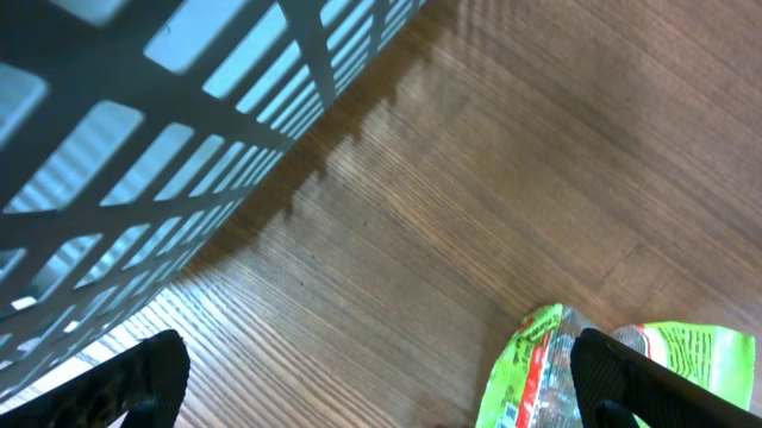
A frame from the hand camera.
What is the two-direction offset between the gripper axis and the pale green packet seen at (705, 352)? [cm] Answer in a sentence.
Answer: The alignment correction needed for the pale green packet seen at (705, 352) in the tool frame is 22.5 cm to the right and 13.1 cm down.
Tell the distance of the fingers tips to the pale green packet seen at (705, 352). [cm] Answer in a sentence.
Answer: The pale green packet seen at (705, 352) is located 28.9 cm from the end effector's fingertips.
